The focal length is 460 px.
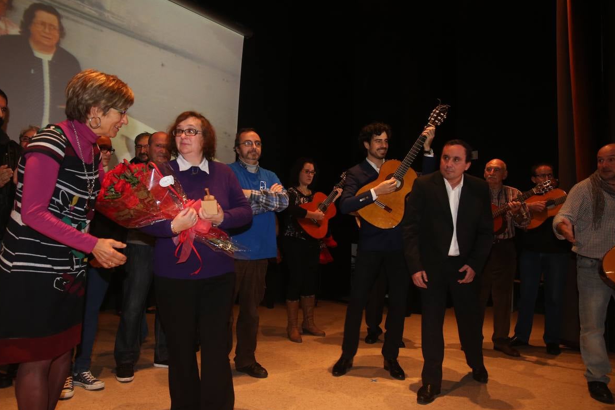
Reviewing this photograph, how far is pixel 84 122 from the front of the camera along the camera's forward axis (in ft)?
5.97

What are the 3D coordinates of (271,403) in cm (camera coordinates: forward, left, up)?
(281, 22, -121)

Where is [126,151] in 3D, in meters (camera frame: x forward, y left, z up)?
(4.61, 1.83, 0.54)

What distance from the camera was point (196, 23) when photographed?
5482 millimetres

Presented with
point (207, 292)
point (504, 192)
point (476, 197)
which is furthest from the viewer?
point (504, 192)

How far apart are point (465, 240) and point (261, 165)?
399 cm

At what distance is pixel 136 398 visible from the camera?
286 centimetres

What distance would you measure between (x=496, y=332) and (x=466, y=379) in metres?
1.06

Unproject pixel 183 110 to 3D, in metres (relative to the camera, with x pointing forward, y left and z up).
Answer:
(5.20, 1.41, 1.08)

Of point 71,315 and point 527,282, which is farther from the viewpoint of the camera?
point 527,282

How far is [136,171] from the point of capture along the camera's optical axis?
1917 mm

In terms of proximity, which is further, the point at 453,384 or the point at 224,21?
the point at 224,21

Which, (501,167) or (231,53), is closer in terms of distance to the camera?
(501,167)

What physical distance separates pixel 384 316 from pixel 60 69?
4.67 m

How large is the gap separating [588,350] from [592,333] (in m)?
0.12

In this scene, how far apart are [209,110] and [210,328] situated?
3.88 m

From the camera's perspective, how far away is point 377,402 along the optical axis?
2.87m

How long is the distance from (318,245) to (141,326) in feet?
6.65

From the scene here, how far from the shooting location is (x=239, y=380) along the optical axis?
3238mm

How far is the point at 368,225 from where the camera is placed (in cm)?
344

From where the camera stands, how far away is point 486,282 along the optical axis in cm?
434

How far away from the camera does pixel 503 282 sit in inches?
171

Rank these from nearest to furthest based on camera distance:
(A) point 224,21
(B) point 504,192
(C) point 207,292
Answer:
(C) point 207,292, (B) point 504,192, (A) point 224,21
